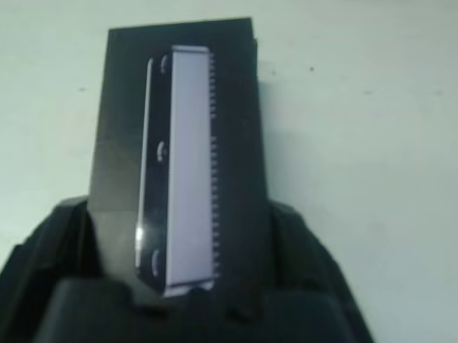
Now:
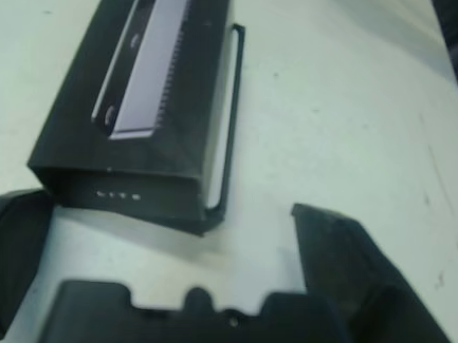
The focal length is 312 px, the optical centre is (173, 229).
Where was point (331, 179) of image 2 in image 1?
[401, 174]
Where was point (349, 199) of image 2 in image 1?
[430, 193]
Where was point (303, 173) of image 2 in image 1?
[359, 177]
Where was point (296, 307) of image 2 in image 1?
on the gripper
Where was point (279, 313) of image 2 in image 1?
on the gripper
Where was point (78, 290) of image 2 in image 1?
on the gripper
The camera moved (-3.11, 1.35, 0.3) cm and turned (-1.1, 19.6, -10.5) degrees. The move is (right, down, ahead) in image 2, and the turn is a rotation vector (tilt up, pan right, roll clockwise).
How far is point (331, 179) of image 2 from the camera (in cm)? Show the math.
Same point in image 1: (401, 174)
Lens distortion: small
Corrected for the turn = (401, 174) rotated by (1.1, -19.6, 10.5) degrees = (272, 204)
Disparity in x = 272 - 331 = -59 px
Pixels from centre = 272 - 173 = 99 px
Depth = (focal length × move right - pixels from centre × move ahead) / disparity = (312 × (-3.11) - 99 × 0.3) / (-59) = (-970.32 - 29.7) / (-59) = -1000.02 / (-59) = 16.9 cm
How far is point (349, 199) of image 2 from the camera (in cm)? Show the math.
Same point in image 1: (430, 193)
Lens distortion: small
Corrected for the turn = (430, 193) rotated by (1.1, -19.6, 10.5) degrees = (289, 224)
Disparity in x = 289 - 349 = -60 px
Pixels from centre = 289 - 173 = 116 px
Depth = (focal length × move right - pixels from centre × move ahead) / disparity = (312 × (-3.11) - 116 × 0.3) / (-60) = (-970.32 - 34.8) / (-60) = -1005.12 / (-60) = 16.8 cm
